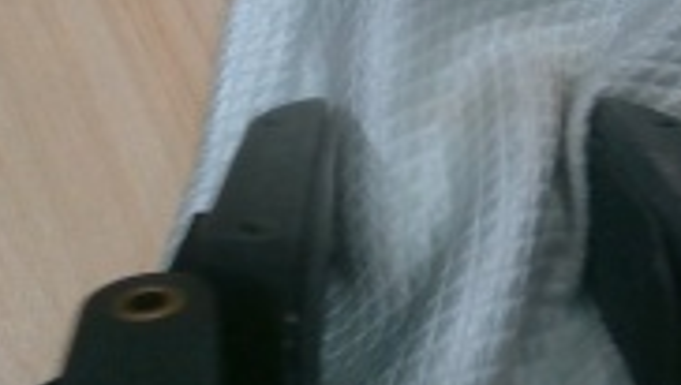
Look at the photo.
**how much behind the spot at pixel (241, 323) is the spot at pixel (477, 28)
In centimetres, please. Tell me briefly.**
Something like 2.6cm.

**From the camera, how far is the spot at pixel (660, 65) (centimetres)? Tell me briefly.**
Roughly 9.1cm from the viewpoint.

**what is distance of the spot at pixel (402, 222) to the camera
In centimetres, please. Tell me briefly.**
The camera is 9.1cm from the spot at pixel (402, 222).

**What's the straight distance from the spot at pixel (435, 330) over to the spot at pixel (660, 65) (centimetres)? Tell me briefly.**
Close to 4.0cm.

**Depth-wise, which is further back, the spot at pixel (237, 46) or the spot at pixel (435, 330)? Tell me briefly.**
the spot at pixel (237, 46)

